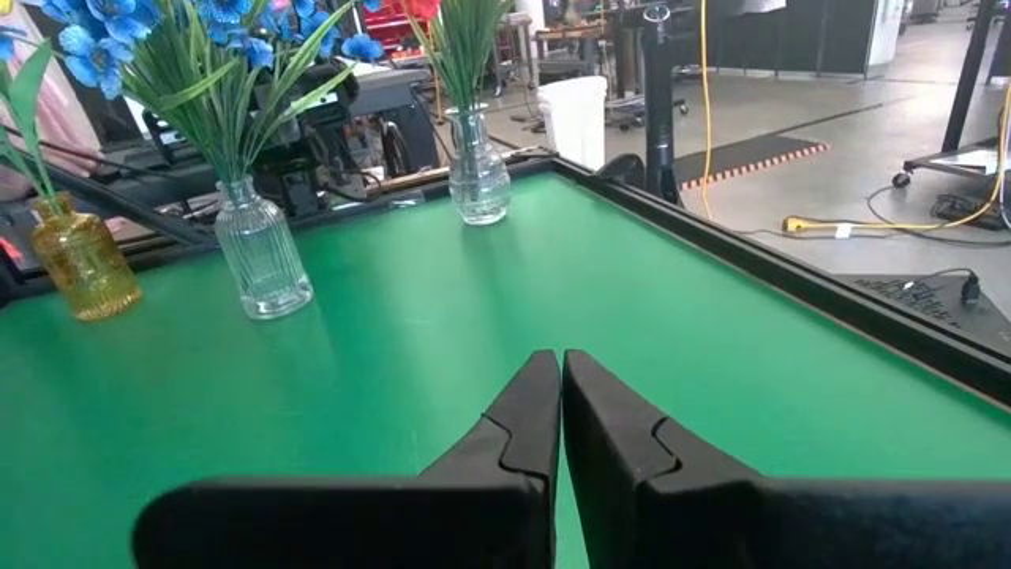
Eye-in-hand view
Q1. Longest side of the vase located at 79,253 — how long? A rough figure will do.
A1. About 13 cm.

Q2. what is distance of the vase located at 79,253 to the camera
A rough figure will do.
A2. About 51 cm.

